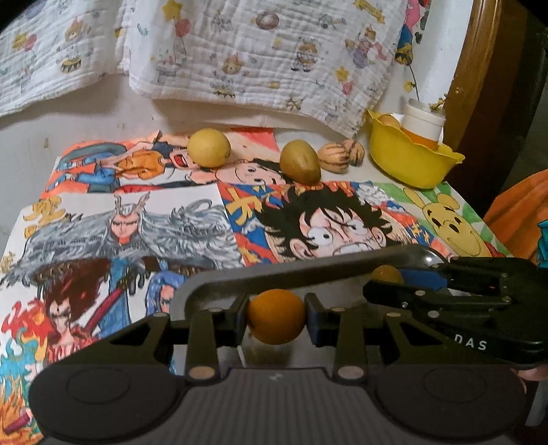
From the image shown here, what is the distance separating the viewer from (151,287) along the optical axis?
17.8cm

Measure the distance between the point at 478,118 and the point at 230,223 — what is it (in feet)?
1.99

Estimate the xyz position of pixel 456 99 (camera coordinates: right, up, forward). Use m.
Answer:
(0.416, 0.319, 0.412)

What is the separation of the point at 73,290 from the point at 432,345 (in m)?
0.23

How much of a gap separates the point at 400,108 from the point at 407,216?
0.34m

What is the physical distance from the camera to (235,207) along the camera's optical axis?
0.910 ft

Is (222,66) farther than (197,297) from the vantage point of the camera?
Yes

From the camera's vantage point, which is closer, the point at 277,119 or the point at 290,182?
the point at 290,182

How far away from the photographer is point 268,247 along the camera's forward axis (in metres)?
0.25

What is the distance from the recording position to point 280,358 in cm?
16.5

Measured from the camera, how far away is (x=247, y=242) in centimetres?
24.6

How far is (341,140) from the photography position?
0.52 meters

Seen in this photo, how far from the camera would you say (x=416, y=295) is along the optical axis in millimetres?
148

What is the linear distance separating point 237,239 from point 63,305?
171 mm

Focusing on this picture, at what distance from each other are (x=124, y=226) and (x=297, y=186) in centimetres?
22.9

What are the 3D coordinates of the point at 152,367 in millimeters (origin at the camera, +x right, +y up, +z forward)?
(-34, -36, 57)

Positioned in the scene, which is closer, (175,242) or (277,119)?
(175,242)

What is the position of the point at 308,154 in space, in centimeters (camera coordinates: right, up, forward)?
(4.4, 11.3, 33.1)

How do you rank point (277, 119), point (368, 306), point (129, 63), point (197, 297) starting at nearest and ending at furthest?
point (197, 297) < point (368, 306) < point (129, 63) < point (277, 119)

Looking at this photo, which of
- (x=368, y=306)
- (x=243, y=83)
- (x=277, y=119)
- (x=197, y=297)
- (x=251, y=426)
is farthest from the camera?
(x=277, y=119)

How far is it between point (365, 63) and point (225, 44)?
0.835 ft

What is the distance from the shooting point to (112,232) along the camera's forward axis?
211 millimetres

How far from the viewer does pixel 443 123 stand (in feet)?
1.20
